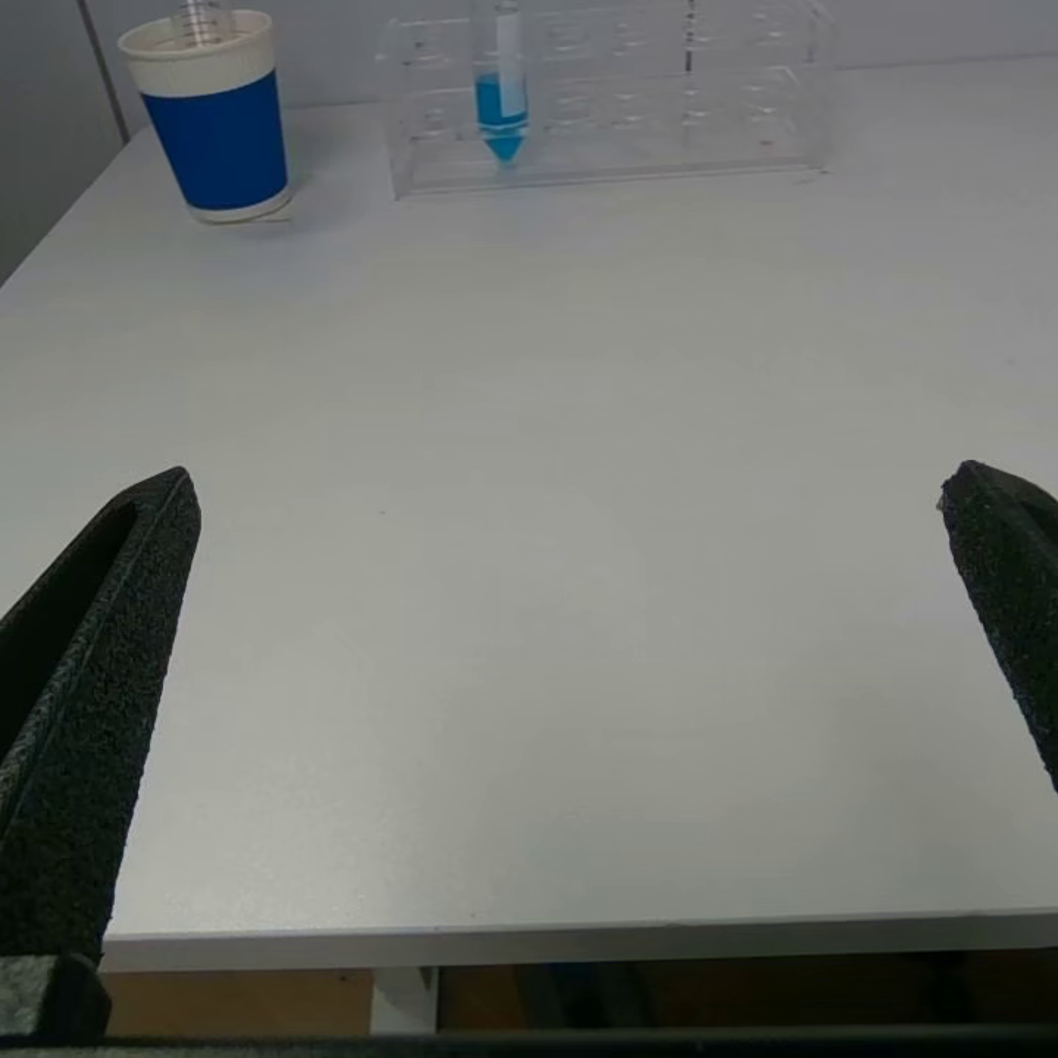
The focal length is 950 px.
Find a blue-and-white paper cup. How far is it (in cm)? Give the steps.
Pixel: (206, 83)
Edge pixels: (154, 125), (280, 111)
Apparent size = sqrt((280 - 154)^2 + (125 - 111)^2) = 127 px
Physical size: about 6.4 cm
Distance = focal length * physical size / apparent size = 950 * 6.4 / 127 = 47.9 cm
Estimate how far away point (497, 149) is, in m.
0.53
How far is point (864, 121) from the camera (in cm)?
55.6
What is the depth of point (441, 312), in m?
0.43
